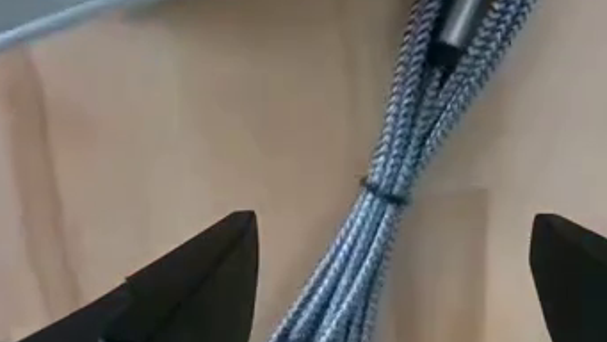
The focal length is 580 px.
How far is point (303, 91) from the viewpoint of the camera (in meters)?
0.155

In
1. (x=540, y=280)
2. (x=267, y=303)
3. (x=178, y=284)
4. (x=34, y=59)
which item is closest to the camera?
(x=178, y=284)

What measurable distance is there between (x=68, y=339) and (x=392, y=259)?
4.58 inches

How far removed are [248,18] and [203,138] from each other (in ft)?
0.110

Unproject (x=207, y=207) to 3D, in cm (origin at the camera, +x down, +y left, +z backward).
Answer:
(1.0, 2.6, -16.1)

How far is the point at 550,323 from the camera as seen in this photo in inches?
3.82

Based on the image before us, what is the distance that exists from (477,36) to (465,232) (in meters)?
0.059

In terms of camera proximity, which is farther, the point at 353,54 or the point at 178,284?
the point at 353,54

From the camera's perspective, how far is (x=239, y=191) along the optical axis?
0.161m

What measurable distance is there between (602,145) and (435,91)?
0.060 metres

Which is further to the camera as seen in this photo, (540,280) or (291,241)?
(291,241)

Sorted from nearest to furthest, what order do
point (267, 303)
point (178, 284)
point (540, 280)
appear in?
point (178, 284), point (540, 280), point (267, 303)

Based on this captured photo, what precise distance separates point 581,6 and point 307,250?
0.340ft

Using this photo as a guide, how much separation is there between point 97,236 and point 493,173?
0.112 m

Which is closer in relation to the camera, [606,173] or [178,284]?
[178,284]

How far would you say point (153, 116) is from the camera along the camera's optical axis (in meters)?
0.154

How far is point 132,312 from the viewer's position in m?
0.070

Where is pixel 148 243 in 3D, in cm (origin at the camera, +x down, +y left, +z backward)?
(1.9, 4.2, -16.3)

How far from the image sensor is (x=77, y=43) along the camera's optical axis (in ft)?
0.487

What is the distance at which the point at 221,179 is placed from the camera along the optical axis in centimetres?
15.9

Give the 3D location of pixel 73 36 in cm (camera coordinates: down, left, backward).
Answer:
(-3.4, 5.7, -14.8)

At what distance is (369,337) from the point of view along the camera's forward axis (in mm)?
157

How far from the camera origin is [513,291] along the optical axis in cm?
17.3
